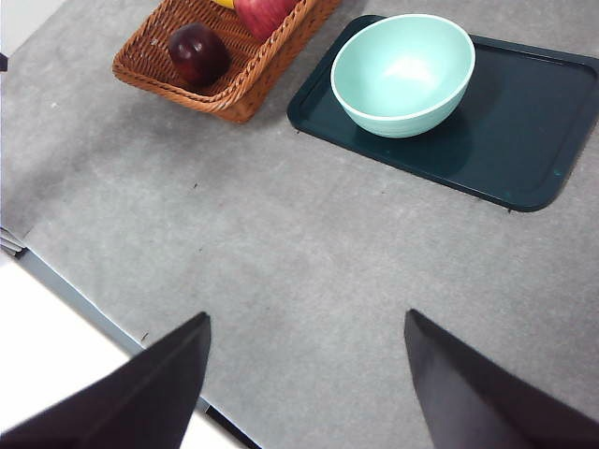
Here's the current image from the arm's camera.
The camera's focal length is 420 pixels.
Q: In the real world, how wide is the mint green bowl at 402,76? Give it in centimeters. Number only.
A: 12.1
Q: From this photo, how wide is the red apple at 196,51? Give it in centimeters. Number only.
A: 5.9
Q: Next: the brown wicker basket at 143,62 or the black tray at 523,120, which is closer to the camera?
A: black tray
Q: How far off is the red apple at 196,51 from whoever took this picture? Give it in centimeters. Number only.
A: 46.1
